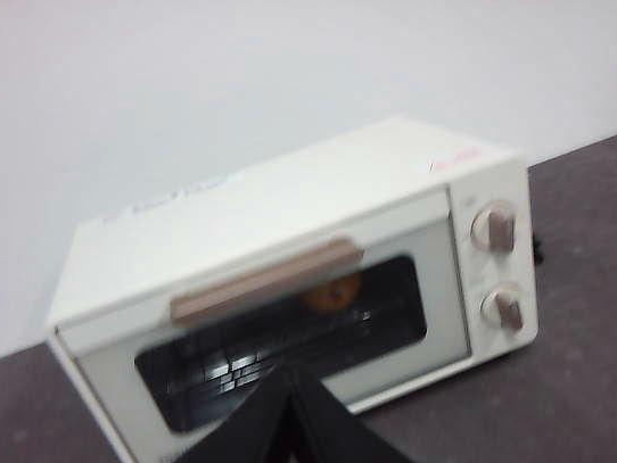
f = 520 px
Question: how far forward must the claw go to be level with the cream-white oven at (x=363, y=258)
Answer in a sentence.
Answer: It's 10.1 inches.

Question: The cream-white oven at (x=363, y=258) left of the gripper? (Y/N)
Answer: N.

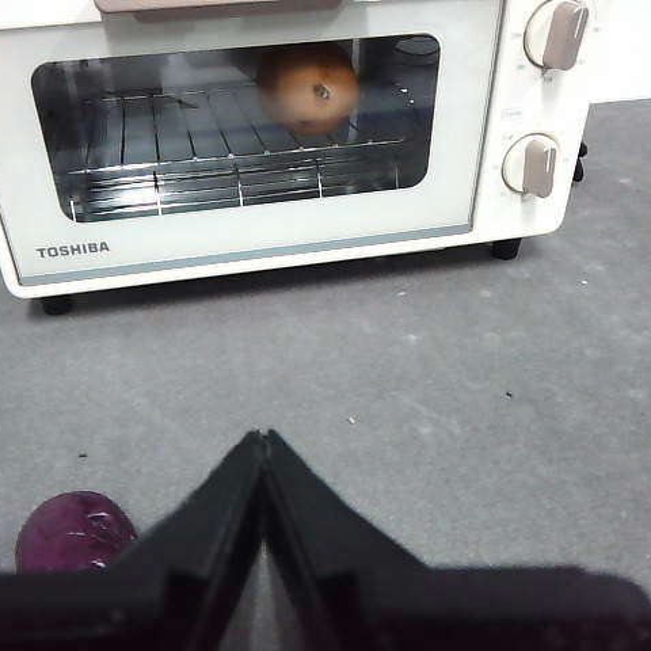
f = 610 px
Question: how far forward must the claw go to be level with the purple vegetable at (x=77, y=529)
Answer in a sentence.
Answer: It's 2.7 inches.

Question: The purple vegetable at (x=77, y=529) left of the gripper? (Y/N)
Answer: Y.

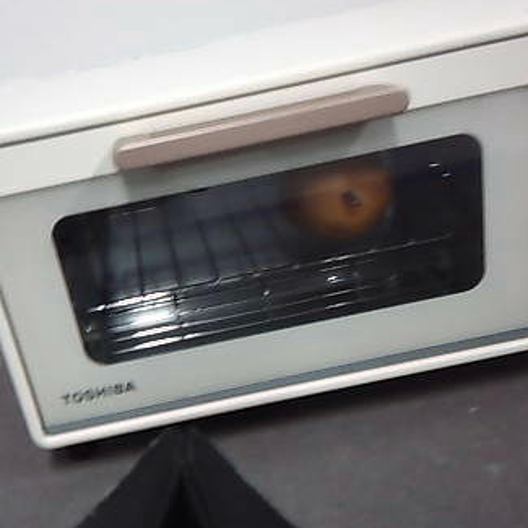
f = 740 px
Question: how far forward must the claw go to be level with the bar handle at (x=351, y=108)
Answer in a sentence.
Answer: It's 9.3 inches.

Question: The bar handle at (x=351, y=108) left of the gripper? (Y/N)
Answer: N.

